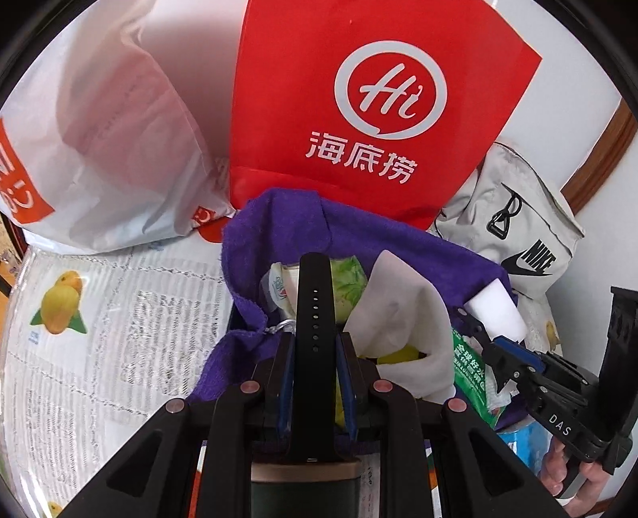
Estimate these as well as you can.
**Out of the spot at pixel (283, 131) and the black rubber watch strap seen at (313, 319), which one is the farther away?
[1] the spot at pixel (283, 131)
[2] the black rubber watch strap seen at (313, 319)**
1

**In this picture, how far from the camera is the spot at pixel (342, 355)?
[1] 98mm
[2] 183mm
[3] 53mm
[4] 28mm**
1

**i need the depth for the spot at pixel (166, 316)
[1] 40mm
[2] 165mm
[3] 103mm
[4] 64mm**
2

**How far from the camera would you say the spot at pixel (110, 352) is?
[1] 131mm
[2] 247mm**
1

**Tell me if the spot at pixel (390, 214) is farther away than the spot at pixel (336, 337).
[1] No
[2] Yes**
2

